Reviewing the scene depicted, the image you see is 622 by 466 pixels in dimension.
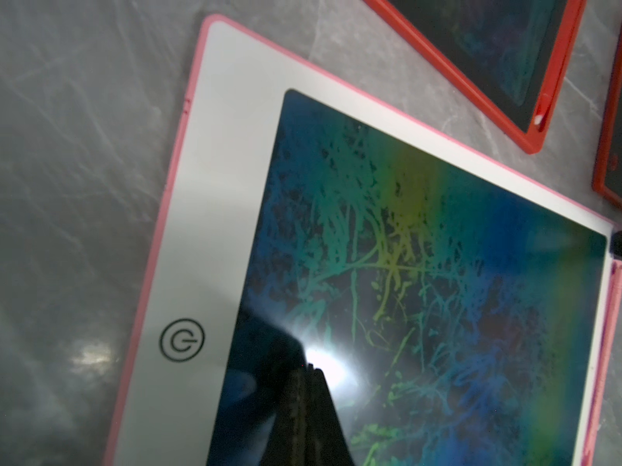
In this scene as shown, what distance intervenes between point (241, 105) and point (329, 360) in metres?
0.087

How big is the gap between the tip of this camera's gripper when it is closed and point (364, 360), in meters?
0.020

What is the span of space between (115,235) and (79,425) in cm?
5.1

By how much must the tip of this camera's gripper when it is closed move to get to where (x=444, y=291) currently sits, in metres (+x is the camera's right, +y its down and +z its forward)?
(0.058, -0.026, 0.019)

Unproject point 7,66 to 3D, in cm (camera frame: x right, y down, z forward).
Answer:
(-7.6, -3.9, 6.6)

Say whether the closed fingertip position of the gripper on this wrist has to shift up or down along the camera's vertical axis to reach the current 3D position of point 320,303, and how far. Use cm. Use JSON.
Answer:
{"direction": "up", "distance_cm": 2.7}

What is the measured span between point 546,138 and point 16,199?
0.219 m

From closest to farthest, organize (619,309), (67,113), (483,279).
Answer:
(67,113) < (483,279) < (619,309)

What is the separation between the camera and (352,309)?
0.321 ft

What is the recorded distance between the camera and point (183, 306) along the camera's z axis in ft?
0.256

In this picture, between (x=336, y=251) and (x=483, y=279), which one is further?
(x=483, y=279)

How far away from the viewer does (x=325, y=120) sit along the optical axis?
0.092 meters

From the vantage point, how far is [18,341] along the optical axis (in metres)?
0.069

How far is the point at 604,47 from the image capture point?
15.3 centimetres

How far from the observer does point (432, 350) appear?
4.46 inches

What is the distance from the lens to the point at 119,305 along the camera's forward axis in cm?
7.6

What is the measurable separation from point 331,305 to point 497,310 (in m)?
0.093

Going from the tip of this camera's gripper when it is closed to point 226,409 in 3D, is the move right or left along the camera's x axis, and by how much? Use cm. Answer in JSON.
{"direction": "left", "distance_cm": 2.9}

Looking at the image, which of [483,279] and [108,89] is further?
[483,279]

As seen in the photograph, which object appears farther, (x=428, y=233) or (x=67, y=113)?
(x=428, y=233)

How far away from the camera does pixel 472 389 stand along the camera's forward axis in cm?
12.4

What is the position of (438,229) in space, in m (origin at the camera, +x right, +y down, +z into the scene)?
(0.055, -0.001, 0.112)

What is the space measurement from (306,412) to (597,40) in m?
0.242

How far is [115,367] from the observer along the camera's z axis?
76 millimetres

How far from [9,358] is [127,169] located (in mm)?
54

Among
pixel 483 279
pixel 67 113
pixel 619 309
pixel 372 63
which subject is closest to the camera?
pixel 67 113

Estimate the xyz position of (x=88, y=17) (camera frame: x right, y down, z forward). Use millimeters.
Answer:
(-60, -55, 71)
